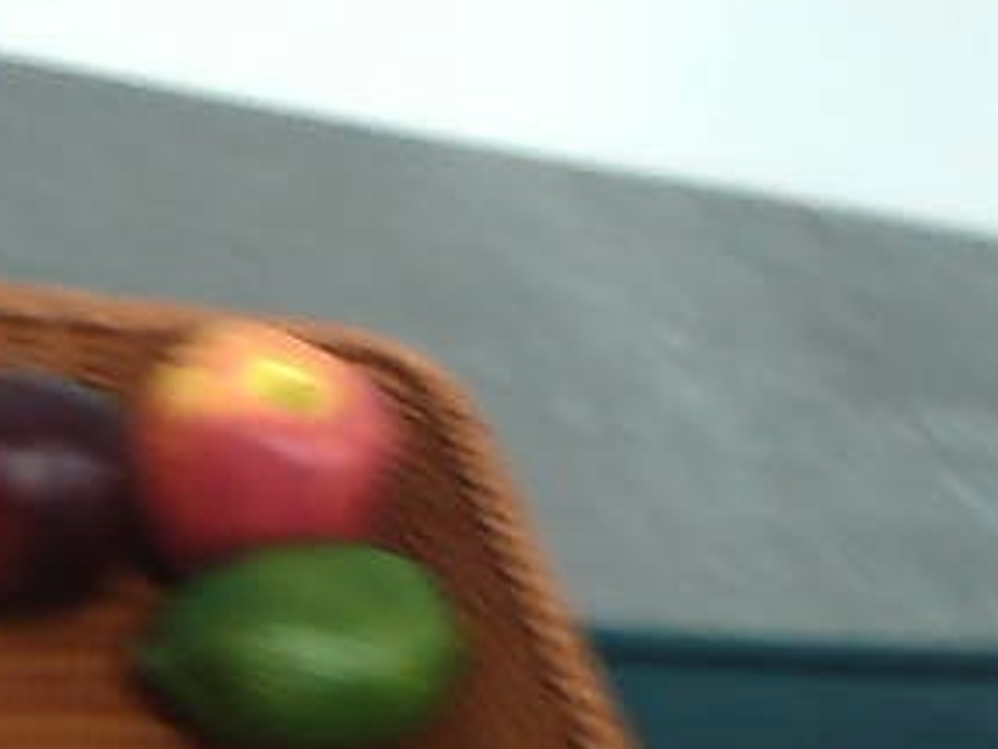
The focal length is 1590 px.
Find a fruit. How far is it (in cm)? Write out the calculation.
Position in the image: (299, 645)
Edge pixels: (138, 647), (460, 647)
Size in the image = 460 - 138 = 322 px
Real size: about 8.2 cm
Depth = focal length * real size / size in the image = 1590 * 8.2 / 322 = 40.5 cm
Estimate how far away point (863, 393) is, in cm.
70.8
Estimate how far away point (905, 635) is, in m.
0.573
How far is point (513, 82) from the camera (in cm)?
77.9
